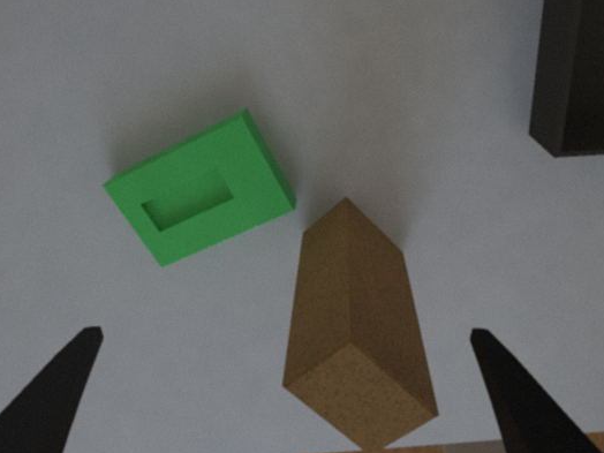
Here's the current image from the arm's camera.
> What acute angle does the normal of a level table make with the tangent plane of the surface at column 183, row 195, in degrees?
90
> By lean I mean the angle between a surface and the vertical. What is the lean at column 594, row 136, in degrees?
0
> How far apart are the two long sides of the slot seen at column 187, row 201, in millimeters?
14
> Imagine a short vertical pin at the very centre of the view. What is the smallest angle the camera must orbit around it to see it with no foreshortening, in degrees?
63
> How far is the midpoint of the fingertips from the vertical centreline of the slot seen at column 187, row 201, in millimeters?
50
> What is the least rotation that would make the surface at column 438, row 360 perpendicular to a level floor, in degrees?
90
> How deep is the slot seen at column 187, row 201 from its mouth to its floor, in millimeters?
3
